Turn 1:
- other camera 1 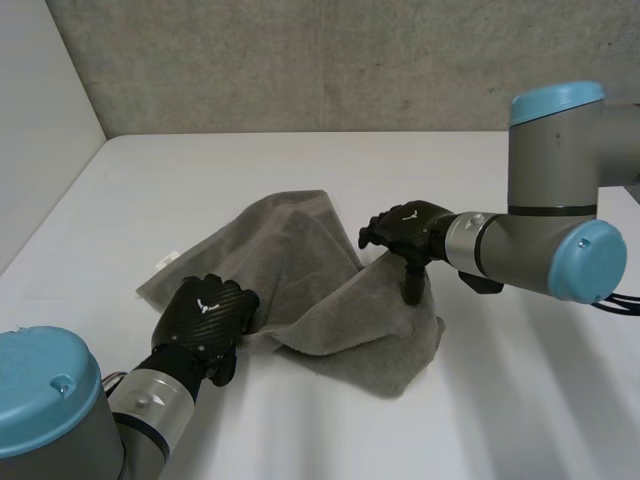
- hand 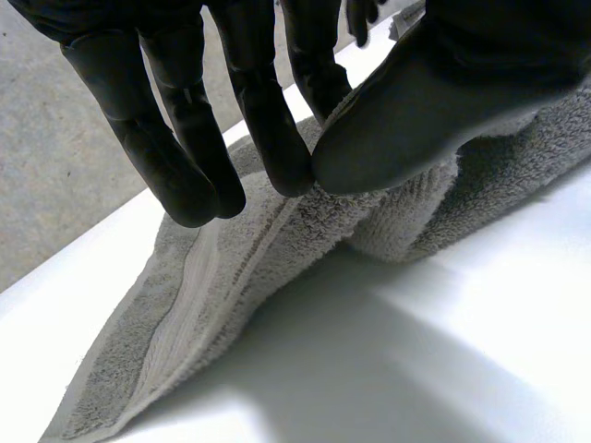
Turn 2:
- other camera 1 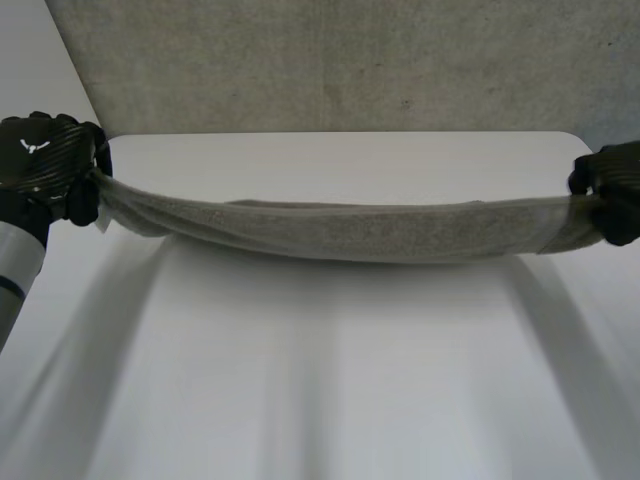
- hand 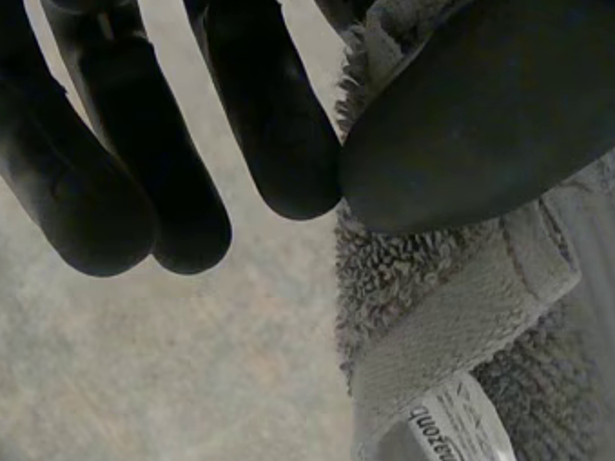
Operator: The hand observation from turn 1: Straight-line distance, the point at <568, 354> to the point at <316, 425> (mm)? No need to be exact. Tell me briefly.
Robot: That's roughly 121 millimeters.
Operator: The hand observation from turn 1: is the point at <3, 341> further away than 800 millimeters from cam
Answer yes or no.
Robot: No
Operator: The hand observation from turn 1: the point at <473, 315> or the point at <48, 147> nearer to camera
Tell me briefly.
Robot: The point at <473, 315>.
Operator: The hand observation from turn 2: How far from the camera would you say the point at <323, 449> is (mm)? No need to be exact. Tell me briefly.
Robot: Maybe 685 millimeters.
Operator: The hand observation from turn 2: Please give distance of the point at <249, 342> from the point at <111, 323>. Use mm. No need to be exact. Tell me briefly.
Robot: 131 millimeters
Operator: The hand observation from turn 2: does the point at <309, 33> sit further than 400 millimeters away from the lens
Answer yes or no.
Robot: Yes
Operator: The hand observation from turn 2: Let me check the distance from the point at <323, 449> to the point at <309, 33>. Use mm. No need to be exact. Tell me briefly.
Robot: Best guess: 401 millimeters.
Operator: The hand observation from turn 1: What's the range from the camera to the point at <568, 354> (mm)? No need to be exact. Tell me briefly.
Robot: It's roughly 159 millimeters from the lens.
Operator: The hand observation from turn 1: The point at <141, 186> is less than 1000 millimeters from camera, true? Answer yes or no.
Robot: Yes
